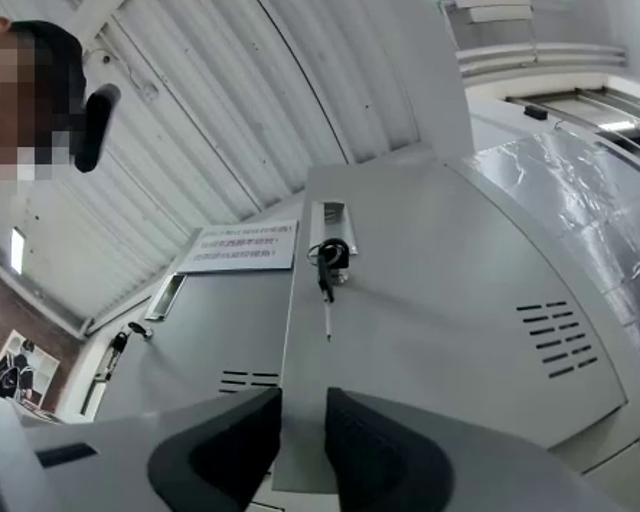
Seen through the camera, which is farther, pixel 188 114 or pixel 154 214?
pixel 154 214

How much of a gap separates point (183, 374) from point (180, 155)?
163.7 cm

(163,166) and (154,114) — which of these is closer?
(154,114)

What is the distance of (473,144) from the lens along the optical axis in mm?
1100

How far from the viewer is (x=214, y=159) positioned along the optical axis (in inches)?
54.71

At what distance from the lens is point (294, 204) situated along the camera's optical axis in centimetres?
146.7

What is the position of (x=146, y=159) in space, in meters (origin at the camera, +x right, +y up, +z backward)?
(-1.274, 0.760, -1.313)

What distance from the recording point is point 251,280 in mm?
337

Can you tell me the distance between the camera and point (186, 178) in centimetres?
145.6

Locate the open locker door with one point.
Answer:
(453, 294)

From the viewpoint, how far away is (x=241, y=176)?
149.1cm

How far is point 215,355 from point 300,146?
1.422 m

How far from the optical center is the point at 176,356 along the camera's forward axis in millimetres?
234

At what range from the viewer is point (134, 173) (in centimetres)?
136.5

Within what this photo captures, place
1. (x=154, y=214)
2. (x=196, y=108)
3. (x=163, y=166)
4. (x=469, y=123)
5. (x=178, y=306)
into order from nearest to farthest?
(x=178, y=306) → (x=469, y=123) → (x=196, y=108) → (x=163, y=166) → (x=154, y=214)

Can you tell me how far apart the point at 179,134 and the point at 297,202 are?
3.112 feet

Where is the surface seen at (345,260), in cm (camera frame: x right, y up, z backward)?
(2.0, -0.3, -17.1)

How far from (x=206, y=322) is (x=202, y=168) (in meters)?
1.519
